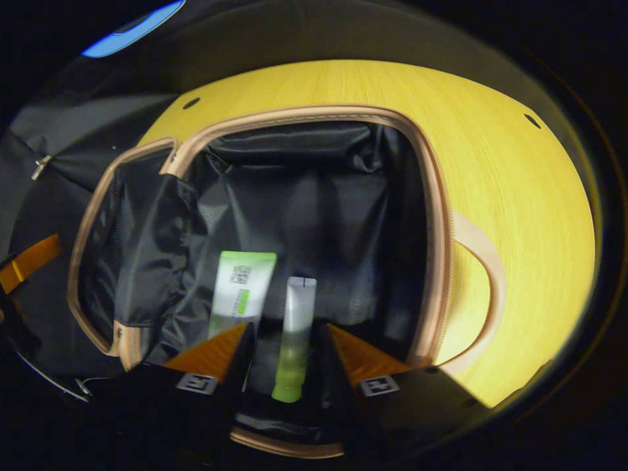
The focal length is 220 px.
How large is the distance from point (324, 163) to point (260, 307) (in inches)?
6.36

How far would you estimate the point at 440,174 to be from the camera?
113mm

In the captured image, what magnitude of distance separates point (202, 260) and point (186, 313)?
69 mm

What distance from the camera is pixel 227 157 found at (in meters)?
0.206

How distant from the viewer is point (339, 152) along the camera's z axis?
0.588 ft

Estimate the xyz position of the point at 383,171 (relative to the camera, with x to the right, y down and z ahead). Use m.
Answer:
(0.067, -0.068, 0.184)

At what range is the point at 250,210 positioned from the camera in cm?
21.1

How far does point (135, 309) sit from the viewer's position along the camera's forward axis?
0.405 feet

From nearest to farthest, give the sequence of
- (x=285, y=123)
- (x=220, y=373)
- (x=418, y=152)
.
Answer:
(x=220, y=373)
(x=418, y=152)
(x=285, y=123)

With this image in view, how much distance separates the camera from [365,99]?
24.5 cm

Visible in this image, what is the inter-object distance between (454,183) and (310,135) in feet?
0.543

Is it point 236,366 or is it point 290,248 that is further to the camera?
point 290,248

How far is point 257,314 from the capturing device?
0.161 m

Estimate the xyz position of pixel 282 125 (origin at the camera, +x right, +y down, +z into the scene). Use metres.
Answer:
(-0.026, -0.117, 0.169)

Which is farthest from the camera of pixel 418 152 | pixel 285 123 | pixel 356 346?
pixel 285 123

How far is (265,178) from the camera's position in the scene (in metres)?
0.216

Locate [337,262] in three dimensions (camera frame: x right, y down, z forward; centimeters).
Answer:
(2.0, 2.6, 17.5)

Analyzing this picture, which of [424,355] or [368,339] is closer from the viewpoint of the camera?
[424,355]

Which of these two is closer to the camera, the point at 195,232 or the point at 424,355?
the point at 424,355

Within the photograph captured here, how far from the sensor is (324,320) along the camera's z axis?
159 millimetres

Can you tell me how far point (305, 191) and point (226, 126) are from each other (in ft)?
0.378

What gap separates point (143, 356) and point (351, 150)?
309 mm

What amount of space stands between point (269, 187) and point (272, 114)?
0.286 ft
